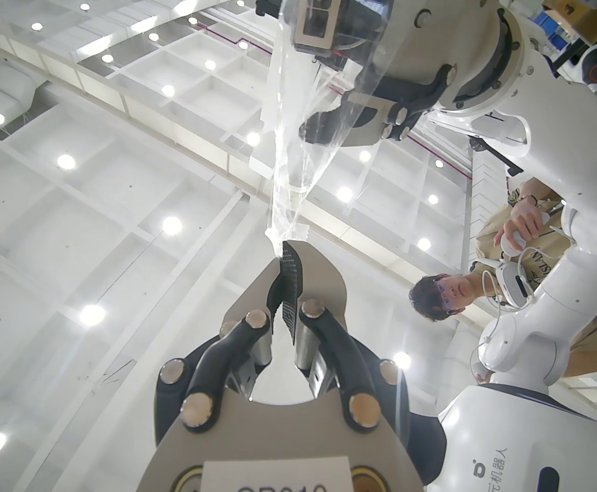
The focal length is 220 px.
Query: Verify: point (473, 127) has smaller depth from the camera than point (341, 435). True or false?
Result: False.
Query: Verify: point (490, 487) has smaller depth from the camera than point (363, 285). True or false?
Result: True.
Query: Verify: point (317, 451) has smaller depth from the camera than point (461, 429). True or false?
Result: True.
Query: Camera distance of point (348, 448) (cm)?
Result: Approximately 6.2cm.
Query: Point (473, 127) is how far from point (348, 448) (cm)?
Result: Approximately 28.8cm.
